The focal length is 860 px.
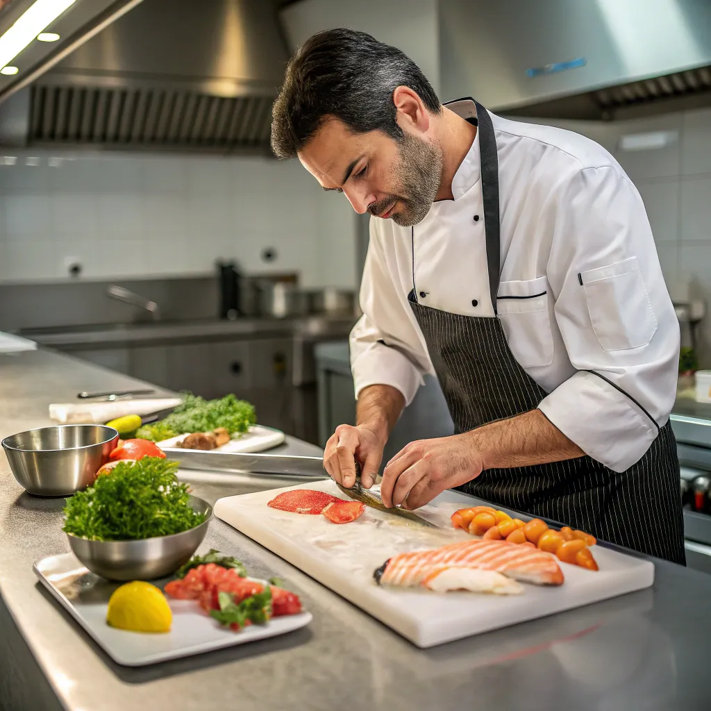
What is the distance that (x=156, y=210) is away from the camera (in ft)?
17.2

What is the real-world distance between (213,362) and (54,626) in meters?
3.88

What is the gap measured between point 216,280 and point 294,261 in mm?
601

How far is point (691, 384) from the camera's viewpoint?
297cm

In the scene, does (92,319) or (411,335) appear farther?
(92,319)

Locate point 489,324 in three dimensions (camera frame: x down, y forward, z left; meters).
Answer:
(-0.06, 1.66, -0.26)

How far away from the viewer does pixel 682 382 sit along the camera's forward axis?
2990mm

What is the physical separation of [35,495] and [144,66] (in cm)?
335

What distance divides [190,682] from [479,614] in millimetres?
332

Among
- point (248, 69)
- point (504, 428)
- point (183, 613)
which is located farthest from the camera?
point (248, 69)

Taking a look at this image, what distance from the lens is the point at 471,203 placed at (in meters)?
1.67

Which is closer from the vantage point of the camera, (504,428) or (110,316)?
(504,428)

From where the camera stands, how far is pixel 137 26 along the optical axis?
14.2ft

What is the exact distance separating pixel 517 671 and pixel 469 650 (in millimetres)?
70

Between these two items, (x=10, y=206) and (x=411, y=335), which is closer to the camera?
(x=411, y=335)

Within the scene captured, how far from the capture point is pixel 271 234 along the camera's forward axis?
5629 millimetres

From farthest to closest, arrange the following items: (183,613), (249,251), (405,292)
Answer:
(249,251) > (405,292) > (183,613)

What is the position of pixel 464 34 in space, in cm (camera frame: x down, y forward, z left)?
(-128, 342, -43)

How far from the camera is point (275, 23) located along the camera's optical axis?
15.4 ft

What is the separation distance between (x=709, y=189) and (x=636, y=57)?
597 mm

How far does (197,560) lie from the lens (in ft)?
3.68

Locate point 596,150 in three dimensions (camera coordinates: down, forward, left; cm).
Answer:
(-38, 159, -45)

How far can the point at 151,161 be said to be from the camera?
518 centimetres
